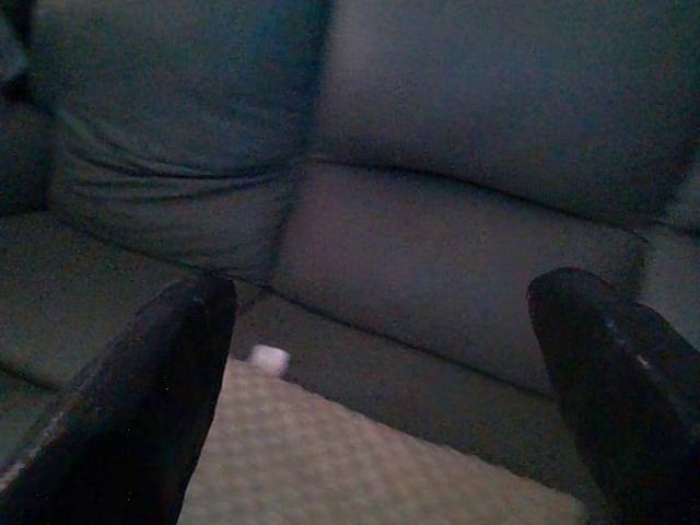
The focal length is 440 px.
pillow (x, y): <362, 458>
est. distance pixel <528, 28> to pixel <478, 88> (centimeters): 8.2
